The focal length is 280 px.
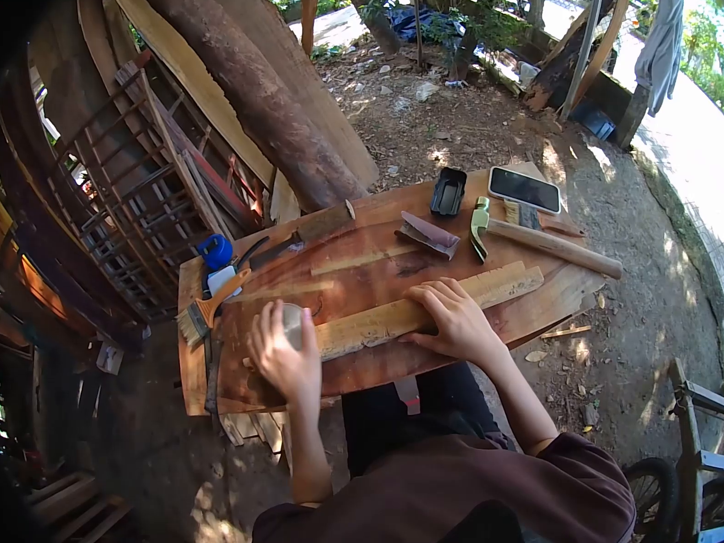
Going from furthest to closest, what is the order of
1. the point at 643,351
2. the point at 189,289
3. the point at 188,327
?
the point at 643,351
the point at 189,289
the point at 188,327

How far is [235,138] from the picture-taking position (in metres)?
1.110

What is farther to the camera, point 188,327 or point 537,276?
point 188,327

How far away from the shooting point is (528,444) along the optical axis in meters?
0.328

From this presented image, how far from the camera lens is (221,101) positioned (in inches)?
36.35

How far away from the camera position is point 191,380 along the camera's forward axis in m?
0.422

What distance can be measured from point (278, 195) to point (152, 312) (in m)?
1.171

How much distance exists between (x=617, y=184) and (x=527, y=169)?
1.511m

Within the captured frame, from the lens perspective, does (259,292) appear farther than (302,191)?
No

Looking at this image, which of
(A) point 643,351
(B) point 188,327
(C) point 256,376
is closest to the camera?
(C) point 256,376

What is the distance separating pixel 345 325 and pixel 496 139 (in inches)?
74.67

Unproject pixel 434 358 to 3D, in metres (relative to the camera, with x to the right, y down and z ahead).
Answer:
(0.102, 0.124, 0.378)

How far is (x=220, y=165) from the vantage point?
132.6cm

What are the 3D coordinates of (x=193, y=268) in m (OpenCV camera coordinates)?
(-0.358, -0.007, 0.516)

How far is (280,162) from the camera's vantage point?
1.217m

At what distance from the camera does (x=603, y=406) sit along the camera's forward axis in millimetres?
854

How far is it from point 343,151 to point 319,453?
4.357 ft

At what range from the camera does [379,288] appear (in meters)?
0.438

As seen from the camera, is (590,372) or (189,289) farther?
(590,372)

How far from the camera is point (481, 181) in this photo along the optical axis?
19.30 inches

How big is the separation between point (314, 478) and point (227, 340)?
10.67 inches

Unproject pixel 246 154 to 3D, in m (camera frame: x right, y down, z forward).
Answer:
(-0.572, -0.565, 1.209)

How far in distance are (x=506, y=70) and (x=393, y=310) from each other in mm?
2757
